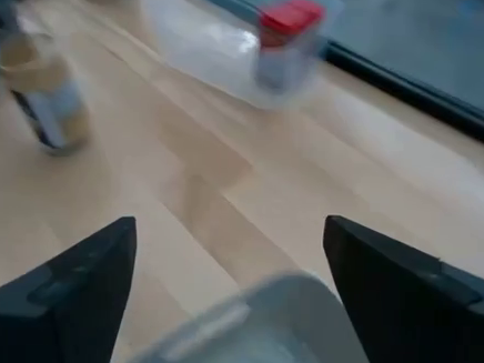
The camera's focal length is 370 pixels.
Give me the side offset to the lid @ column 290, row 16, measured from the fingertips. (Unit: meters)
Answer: For the lid @ column 290, row 16: 0.079 meters to the right.
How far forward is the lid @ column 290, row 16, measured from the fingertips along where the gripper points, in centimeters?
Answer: About 31.8 centimeters.
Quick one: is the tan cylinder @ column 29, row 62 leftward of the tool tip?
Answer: Yes
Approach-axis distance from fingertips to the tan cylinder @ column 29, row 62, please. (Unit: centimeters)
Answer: 24.3 centimeters forward.
